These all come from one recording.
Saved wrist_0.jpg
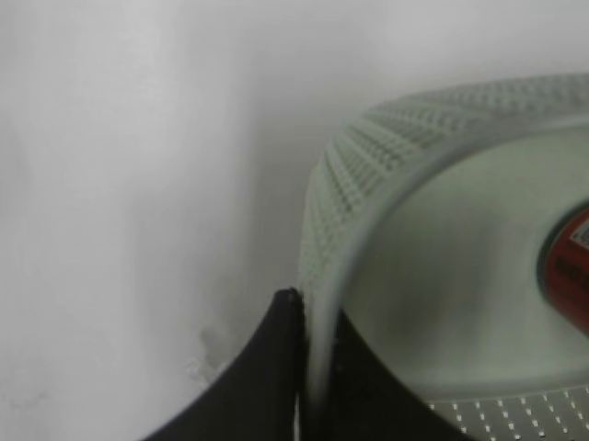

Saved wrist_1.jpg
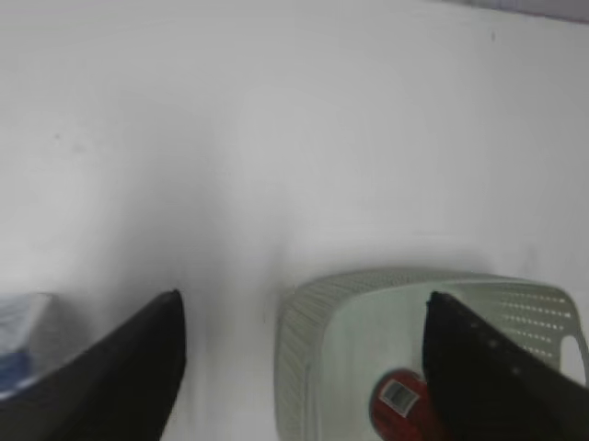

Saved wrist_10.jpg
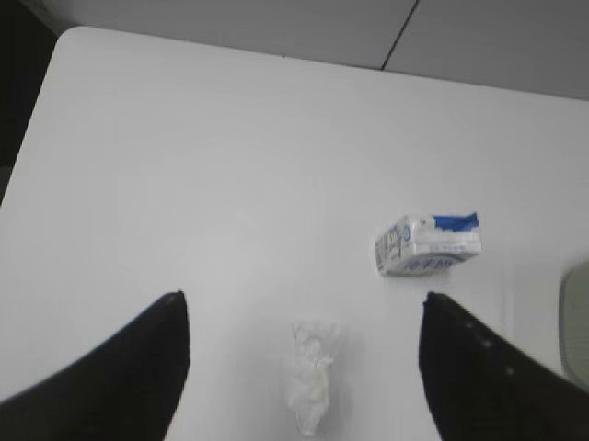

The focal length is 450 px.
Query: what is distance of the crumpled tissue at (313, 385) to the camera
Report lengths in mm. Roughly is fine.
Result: around 417 mm
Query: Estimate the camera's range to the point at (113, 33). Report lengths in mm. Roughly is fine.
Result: around 533 mm
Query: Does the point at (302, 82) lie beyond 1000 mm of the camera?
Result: no
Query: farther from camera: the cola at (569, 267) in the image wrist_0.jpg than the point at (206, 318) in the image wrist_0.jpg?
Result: no
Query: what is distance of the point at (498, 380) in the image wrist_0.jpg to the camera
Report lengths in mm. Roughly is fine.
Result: around 204 mm
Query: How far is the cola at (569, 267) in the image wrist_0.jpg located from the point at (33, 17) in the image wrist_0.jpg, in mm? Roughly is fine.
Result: around 217 mm
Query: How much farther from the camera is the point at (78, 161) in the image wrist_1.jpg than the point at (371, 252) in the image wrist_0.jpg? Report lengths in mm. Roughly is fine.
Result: 92 mm
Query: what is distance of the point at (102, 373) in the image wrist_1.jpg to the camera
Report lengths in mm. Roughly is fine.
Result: around 79 mm
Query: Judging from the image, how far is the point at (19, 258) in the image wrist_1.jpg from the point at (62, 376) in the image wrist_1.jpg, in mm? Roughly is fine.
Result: around 212 mm
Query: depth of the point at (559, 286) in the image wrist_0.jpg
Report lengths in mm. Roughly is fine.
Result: around 182 mm
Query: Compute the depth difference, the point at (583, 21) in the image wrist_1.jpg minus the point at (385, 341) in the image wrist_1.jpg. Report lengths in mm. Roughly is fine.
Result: around 80 mm
